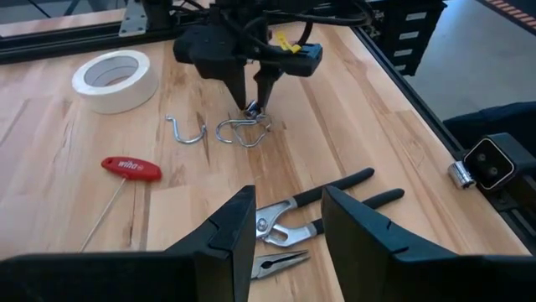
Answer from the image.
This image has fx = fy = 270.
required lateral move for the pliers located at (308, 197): Right.
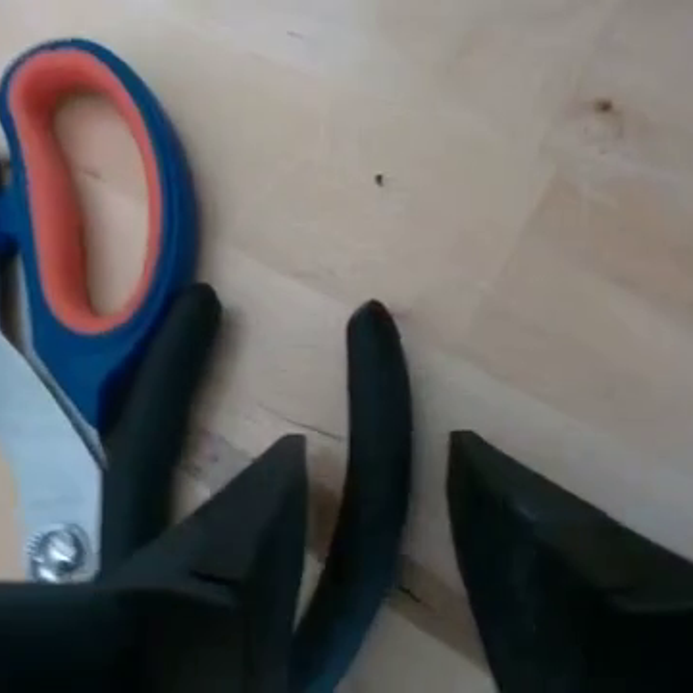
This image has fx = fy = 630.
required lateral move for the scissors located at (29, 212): Left.
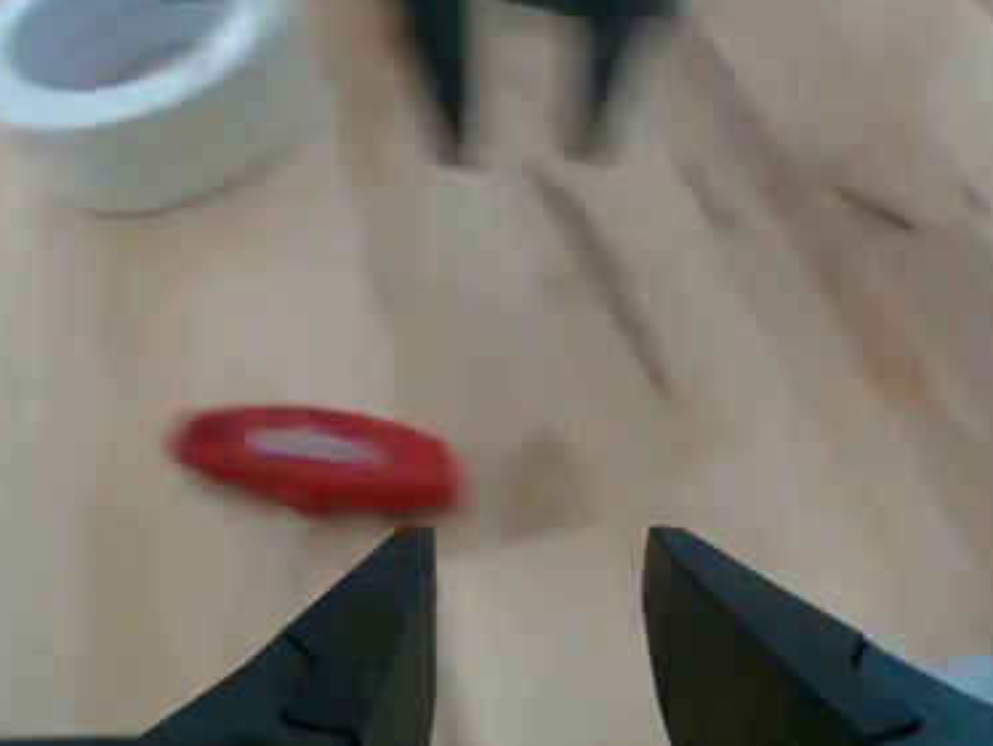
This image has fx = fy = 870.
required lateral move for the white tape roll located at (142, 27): Left.
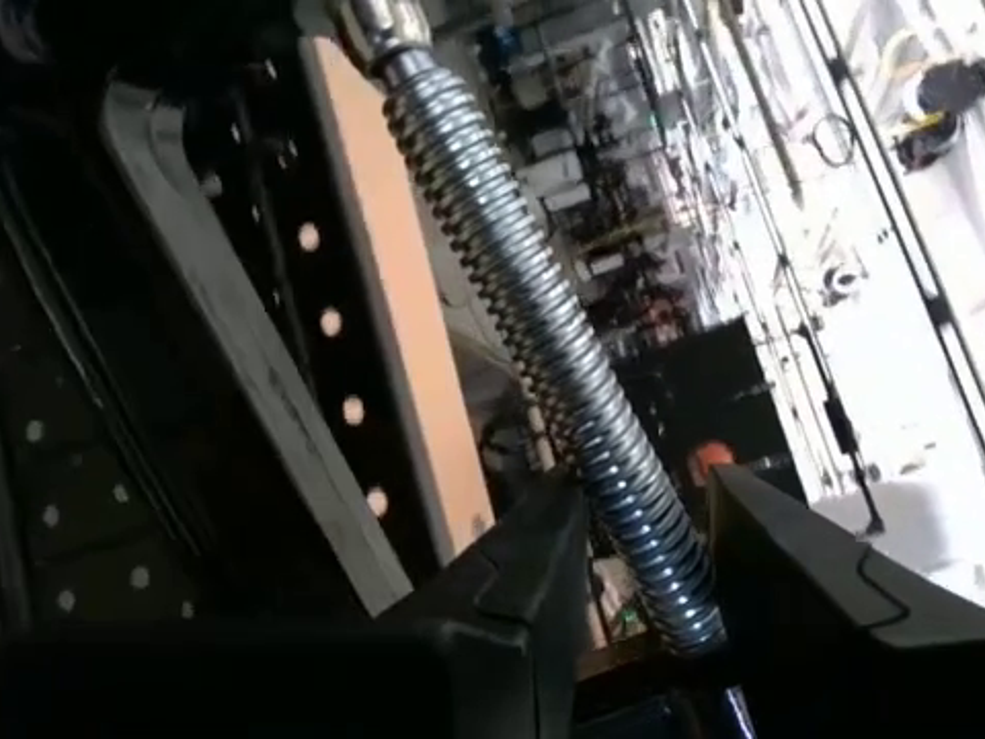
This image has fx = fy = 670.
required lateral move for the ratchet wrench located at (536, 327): Left.
